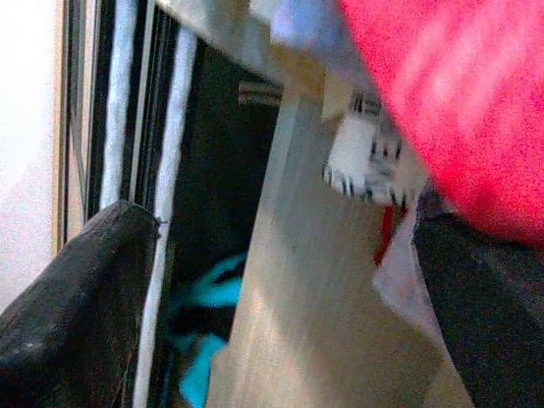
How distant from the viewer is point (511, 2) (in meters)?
0.066

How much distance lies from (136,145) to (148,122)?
0.019m

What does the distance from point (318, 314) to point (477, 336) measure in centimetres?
37.9

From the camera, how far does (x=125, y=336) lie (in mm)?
78

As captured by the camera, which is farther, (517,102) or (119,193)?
(119,193)

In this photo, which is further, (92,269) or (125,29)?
(125,29)

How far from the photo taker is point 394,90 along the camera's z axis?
0.270 feet

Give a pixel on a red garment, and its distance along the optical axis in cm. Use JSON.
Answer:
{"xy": [473, 82], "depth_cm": 7.2}

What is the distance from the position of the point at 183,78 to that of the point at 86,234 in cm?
18.8

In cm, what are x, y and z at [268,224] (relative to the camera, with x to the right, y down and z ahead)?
(-0.3, 1.9, 37.1)

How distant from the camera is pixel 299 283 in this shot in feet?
1.350

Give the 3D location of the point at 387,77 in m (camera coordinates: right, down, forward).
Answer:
(0.024, -0.026, 0.083)

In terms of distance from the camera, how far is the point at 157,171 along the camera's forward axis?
0.266m

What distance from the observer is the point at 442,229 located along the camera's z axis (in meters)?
0.085

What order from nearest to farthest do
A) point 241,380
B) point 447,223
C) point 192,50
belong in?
point 447,223 < point 192,50 < point 241,380

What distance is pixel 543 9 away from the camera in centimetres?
6.6

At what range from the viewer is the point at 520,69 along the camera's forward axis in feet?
0.223

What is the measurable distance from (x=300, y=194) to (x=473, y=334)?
29.4 cm
